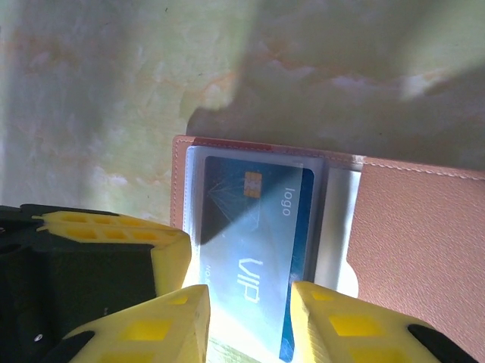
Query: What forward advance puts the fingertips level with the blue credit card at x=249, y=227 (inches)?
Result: approximately 1.7 in
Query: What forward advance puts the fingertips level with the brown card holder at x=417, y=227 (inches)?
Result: approximately 1.0 in
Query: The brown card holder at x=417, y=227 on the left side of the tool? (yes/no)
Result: no
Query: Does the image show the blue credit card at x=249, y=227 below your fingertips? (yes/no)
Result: no
